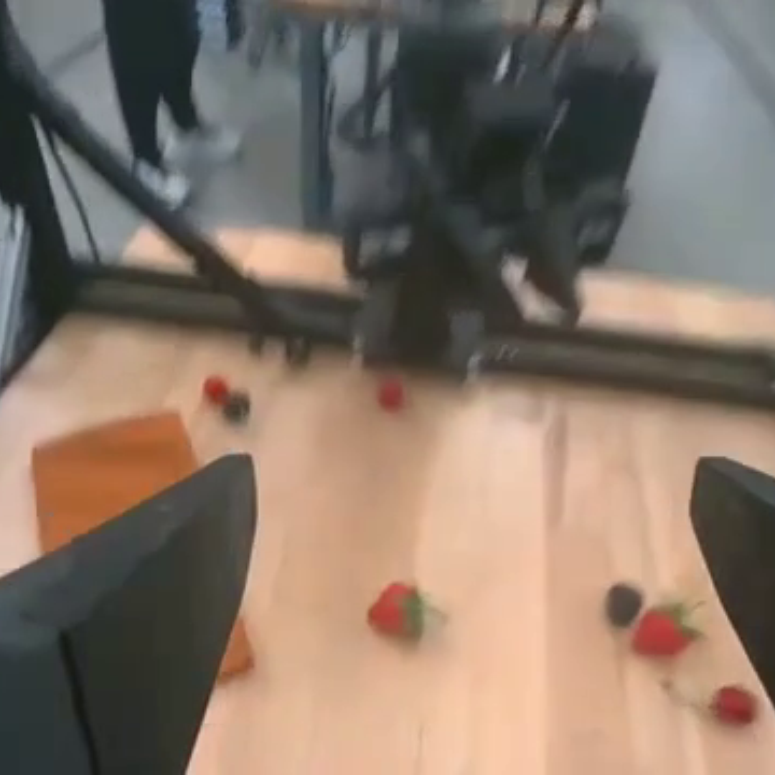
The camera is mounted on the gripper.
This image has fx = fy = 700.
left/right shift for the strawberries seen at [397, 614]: left: 0.5 in
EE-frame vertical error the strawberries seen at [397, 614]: down: 9.5 in
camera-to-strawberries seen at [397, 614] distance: 17.8 in
